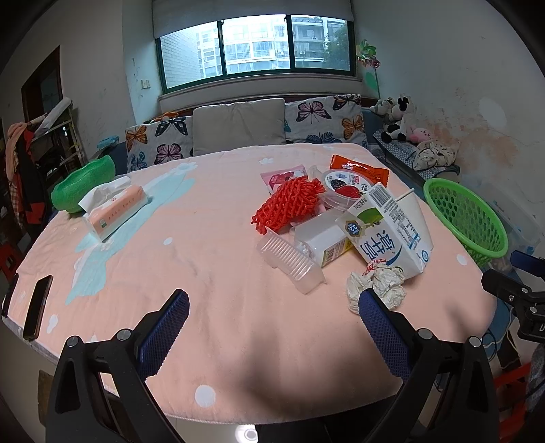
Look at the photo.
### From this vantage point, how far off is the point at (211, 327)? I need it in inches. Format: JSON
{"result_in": 8.1}

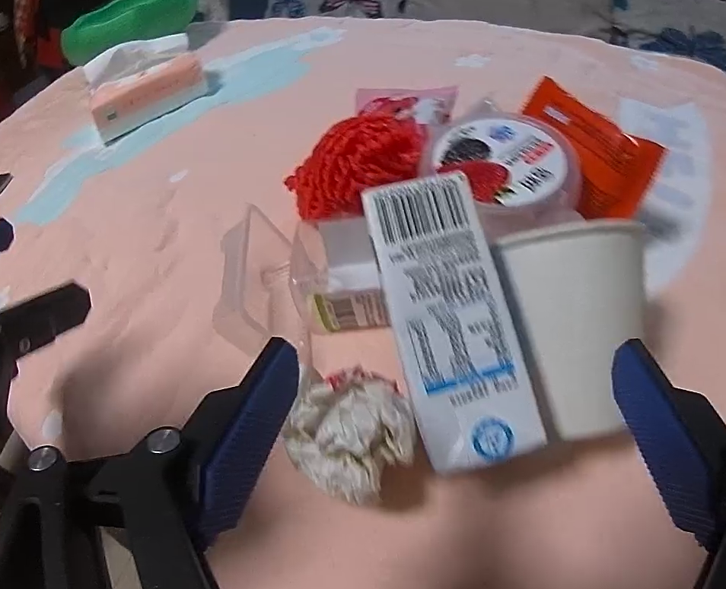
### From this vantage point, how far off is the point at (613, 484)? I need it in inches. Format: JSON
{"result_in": 7.0}

